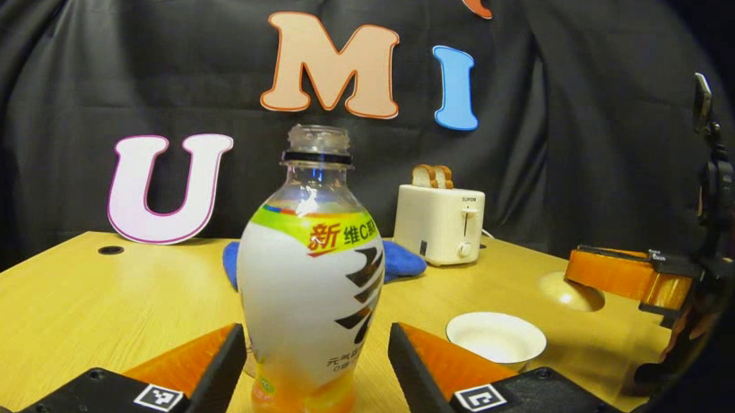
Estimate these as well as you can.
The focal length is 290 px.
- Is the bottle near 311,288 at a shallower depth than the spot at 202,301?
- yes
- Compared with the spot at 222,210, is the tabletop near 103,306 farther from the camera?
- no
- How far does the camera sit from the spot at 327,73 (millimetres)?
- 645 millimetres
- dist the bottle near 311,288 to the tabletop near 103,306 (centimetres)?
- 30.3 centimetres
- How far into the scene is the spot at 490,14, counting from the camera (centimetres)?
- 79.0 centimetres
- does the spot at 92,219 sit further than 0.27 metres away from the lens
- yes
